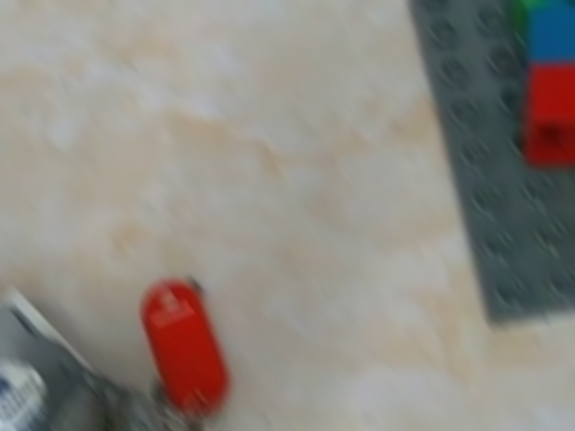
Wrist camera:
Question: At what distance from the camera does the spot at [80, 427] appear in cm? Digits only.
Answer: 11.7

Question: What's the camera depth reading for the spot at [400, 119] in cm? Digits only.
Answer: 34.2

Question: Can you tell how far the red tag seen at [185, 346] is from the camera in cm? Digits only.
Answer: 31.9

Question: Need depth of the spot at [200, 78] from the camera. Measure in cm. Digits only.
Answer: 36.1

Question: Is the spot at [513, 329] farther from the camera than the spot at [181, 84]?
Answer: Nope.

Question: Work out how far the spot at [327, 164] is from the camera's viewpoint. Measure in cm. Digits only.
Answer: 34.1

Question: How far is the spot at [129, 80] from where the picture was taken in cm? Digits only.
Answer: 36.6

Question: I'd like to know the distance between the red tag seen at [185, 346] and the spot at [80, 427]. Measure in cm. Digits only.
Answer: 20.3

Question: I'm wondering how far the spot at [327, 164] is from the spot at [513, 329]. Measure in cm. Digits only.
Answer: 8.5

